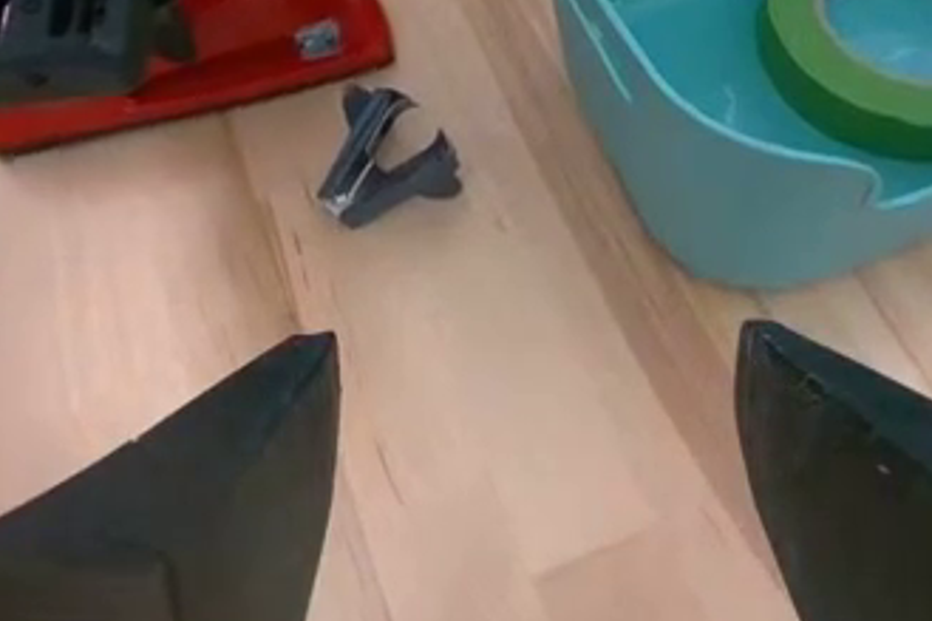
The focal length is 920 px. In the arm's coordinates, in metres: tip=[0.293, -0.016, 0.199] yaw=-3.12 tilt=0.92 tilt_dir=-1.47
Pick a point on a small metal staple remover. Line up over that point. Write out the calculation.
Small metal staple remover: pixel (381, 191)
Going straight down, the gripper lands at: (564, 617)
Offset right in the image ~ -0.062 m
Offset up in the image ~ 0.151 m
Image right, in the arm's axes = (cos(yaw), sin(yaw)) = (cos(-3.12), sin(-3.12)) = (-1.000, -0.022)
Image up, in the arm's axes = (-sin(yaw), cos(yaw)) = (0.022, -1.000)
Move = offset right * image right + offset up * image up = -0.062 * (-1.000, -0.022) + 0.151 * (0.022, -1.000) = (0.065, -0.150) m
Target = tip + move = (0.293, -0.016) + (0.065, -0.150) = (0.358, -0.166) m
Length of the move = sqrt(0.065**2 + (-0.150)**2) = 0.163 m
Already lined up (within 0.02 m)? 0.163 >= 0.02, so no
